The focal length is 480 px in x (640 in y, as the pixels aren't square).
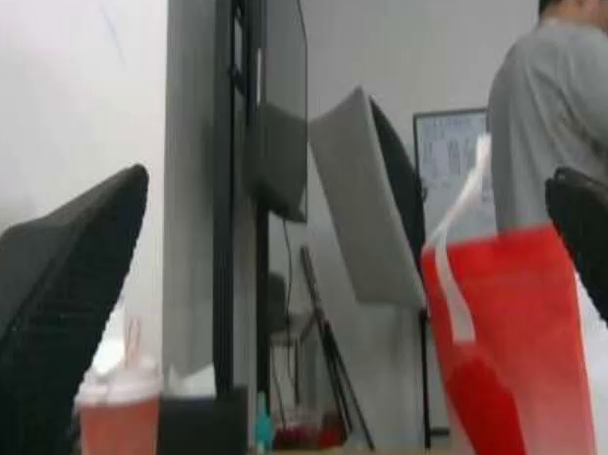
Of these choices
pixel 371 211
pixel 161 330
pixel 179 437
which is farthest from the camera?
pixel 371 211

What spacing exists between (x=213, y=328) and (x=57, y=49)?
57.3 centimetres

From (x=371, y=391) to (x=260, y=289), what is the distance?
75.83 inches

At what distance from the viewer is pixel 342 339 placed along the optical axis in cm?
334.9

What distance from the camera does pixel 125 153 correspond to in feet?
3.262

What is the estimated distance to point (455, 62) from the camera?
3.019m

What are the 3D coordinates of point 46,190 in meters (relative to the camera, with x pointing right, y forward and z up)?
(-0.544, 1.005, 0.059)

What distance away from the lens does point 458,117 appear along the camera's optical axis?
104.13 inches

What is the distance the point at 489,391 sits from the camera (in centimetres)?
38.0

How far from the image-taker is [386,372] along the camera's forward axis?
3.316 m

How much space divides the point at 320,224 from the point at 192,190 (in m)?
2.244

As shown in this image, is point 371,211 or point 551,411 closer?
point 551,411

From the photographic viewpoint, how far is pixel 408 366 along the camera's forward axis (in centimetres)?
328.9

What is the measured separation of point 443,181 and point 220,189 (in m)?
1.835

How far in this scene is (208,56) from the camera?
1.219 meters

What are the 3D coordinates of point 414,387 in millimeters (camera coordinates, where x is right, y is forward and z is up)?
(751, 3279, -808)

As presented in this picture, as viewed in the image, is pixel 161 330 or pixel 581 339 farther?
pixel 161 330

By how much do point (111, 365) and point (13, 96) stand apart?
0.772m

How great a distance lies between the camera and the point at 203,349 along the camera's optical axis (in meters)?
1.158

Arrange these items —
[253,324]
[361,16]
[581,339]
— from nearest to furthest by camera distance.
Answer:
[581,339] → [253,324] → [361,16]

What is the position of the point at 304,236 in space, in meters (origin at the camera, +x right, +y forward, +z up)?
(0.001, 3.143, -0.041)

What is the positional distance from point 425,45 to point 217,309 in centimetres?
241.7

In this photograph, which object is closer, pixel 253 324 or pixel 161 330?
pixel 161 330
